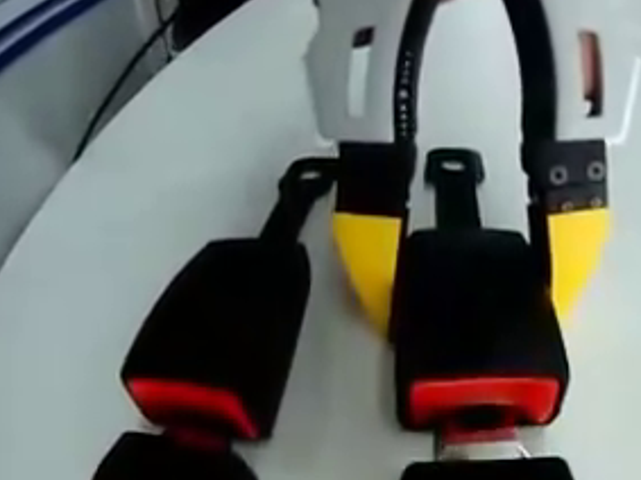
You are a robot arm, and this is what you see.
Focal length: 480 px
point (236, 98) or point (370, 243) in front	point (370, 243)
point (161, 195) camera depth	0.27 meters
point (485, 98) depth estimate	0.30 meters
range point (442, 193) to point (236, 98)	0.20 meters
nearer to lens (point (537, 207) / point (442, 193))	point (537, 207)
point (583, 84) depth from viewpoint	0.12 meters
